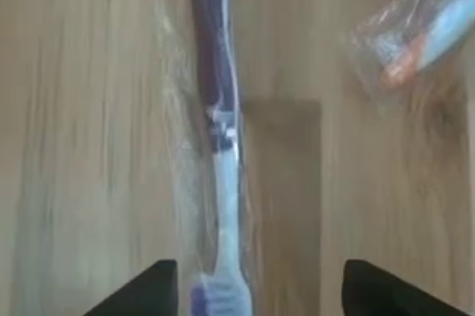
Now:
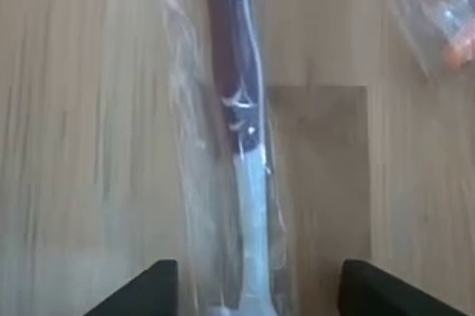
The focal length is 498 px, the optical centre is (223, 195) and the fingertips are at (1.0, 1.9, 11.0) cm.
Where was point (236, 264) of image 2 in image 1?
[213, 239]
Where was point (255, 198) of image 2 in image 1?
[229, 188]
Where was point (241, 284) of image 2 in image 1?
[216, 255]
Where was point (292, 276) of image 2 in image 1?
[257, 250]
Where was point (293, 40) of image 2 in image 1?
[263, 61]
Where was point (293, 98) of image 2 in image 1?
[262, 108]
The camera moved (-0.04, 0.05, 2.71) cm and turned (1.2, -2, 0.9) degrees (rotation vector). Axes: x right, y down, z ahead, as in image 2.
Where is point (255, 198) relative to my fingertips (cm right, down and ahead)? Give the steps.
Match in image 1: (229, 188)
Lens distortion: small
With the camera's turn undone = (229, 188) rotated by (-1.2, 2, -0.9) degrees = (246, 198)
Disparity in x = 246 - 255 = -9 px, too small to triangulate
Depth ≈ 10.5 cm
Right of the camera = (x - centre x) × depth / focal length = (255 - 223) × 10.5 / 498 = 0.7 cm
Down from the camera = (y - centre y) × depth / focal length = (198 - 195) × 10.5 / 498 = 0.1 cm
Offset = (right, down, depth) - fingertips = (0.7, 0.1, 10.5) - (1.0, 1.9, 11.0) = (-0.3, -1.8, -0.5) cm
Between the fingers? no
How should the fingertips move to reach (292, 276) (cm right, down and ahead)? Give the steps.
Match in image 1: (257, 250)
Lens distortion: small
With the camera's turn undone = (257, 250) rotated by (-1.2, 2, -0.9) degrees = (276, 260)
Disparity in x = 276 - 292 = -16 px
Pixels from centre = 276 - 223 = 53 px
Depth = (focal length × move right - pixels from centre × move ahead) / disparity = (498 × (-0.04) - 53 × 2.71) / (-16) = (-19.92 - 143.63) / (-16) = -163.55 / (-16) = 10.2 cm
Right of the camera = (x - centre x) × depth / focal length = (292 - 223) × 10.2 / 498 = 1.4 cm
Down from the camera = (y - centre y) × depth / focal length = (276 - 195) × 10.2 / 498 = 1.7 cm
Offset = (right, down, depth) - fingertips = (1.4, 1.7, 10.2) - (1.0, 1.9, 11.0) = (0.4, -0.2, -0.8) cm
Between the fingers? yes
